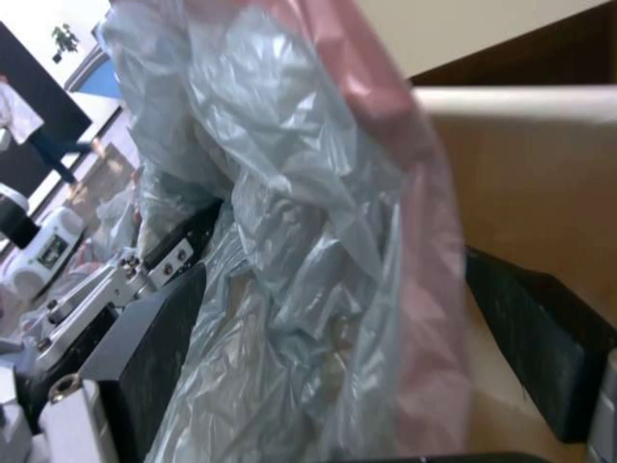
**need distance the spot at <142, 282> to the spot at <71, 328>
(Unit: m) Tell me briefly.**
Around 0.037 m, point to point.

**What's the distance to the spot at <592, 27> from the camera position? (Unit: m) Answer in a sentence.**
The depth is 0.273 m.

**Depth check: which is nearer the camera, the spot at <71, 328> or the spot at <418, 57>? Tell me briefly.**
Closer: the spot at <71, 328>

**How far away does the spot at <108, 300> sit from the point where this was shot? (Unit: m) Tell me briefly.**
About 0.170 m.

